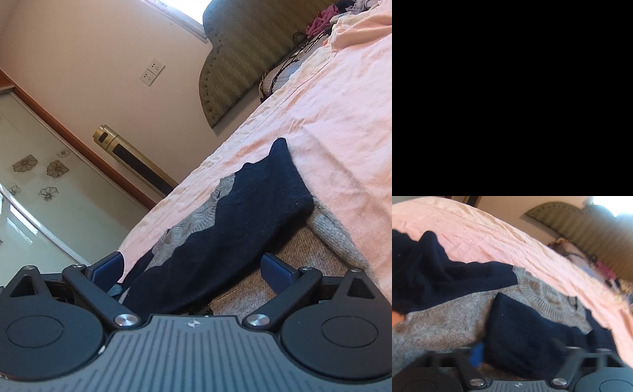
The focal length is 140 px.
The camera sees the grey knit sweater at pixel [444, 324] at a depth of 127 mm.
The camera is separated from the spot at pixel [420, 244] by 157 mm.
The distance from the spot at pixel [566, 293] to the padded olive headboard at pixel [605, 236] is 1229 mm.
